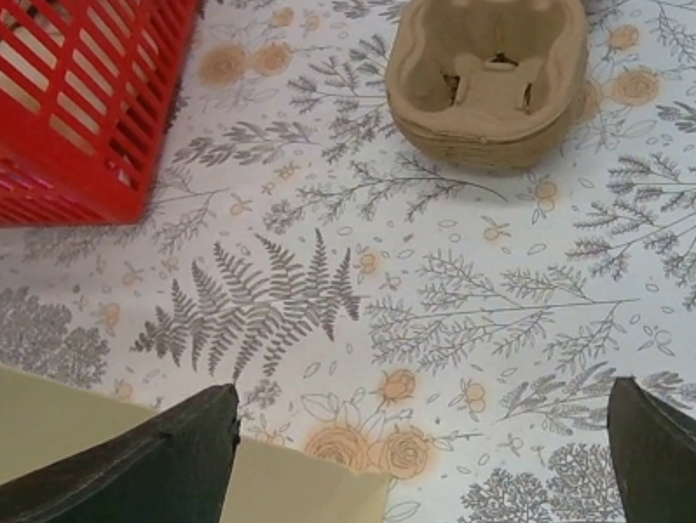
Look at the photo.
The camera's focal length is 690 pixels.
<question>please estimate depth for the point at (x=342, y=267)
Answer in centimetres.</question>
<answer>That's 43.4 cm.</answer>
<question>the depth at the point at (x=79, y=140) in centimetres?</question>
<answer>Estimated at 45.3 cm.</answer>
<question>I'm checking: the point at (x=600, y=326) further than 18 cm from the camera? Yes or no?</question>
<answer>yes</answer>
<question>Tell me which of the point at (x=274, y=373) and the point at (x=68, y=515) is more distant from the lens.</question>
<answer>I think the point at (x=274, y=373).</answer>
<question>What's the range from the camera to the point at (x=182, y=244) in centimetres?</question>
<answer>It's about 48.4 cm away.</answer>
